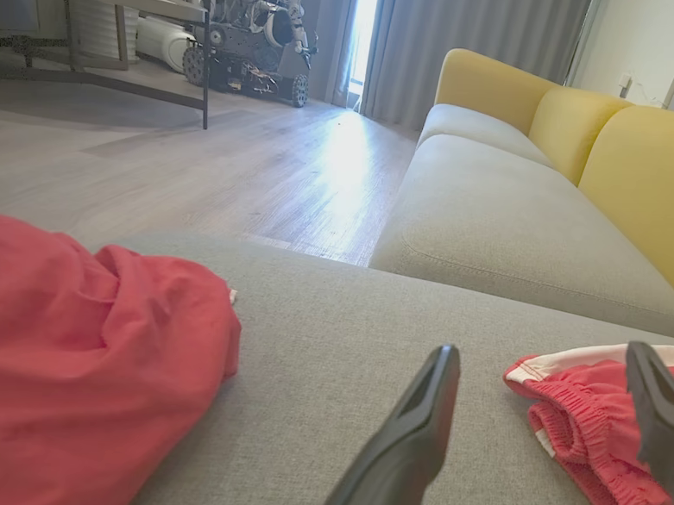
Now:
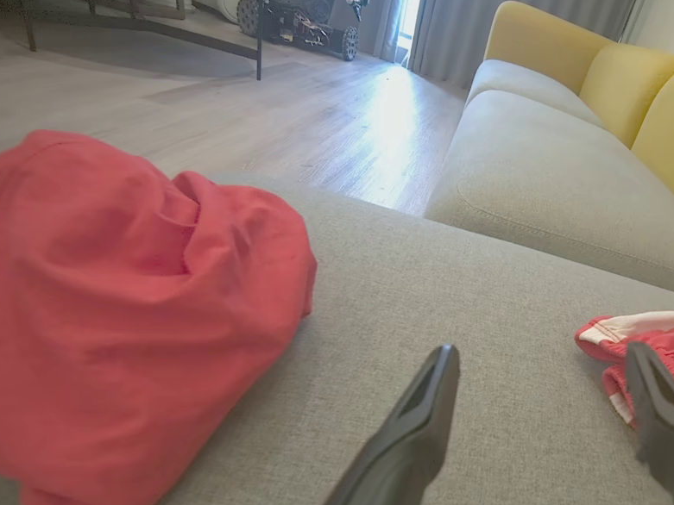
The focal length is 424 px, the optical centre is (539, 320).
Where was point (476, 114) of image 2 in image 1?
[424, 158]
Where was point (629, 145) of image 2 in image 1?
[576, 182]
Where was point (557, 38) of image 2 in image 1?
[505, 82]
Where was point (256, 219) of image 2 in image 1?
[177, 288]
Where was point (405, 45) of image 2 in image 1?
[356, 90]
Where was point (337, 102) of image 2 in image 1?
[286, 149]
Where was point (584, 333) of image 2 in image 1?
[511, 373]
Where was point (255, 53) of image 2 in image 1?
[201, 103]
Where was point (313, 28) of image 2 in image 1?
[262, 77]
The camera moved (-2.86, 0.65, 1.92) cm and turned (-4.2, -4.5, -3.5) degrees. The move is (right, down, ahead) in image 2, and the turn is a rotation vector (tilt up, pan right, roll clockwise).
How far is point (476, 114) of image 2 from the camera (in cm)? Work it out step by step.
Match in image 1: (424, 158)
Lens distortion: small
Corrected for the turn = (424, 158) rotated by (4.2, 4.5, 3.5) degrees = (467, 119)
Parallax in x = 467 - 476 = -9 px, too small to triangulate
Depth: about 105.5 cm
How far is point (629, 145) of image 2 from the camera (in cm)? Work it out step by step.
Match in image 1: (576, 182)
Lens distortion: small
Corrected for the turn = (576, 182) rotated by (4.2, 4.5, 3.5) degrees = (621, 149)
Parallax in x = 621 - 629 = -8 px, too small to triangulate
Depth: about 164.5 cm
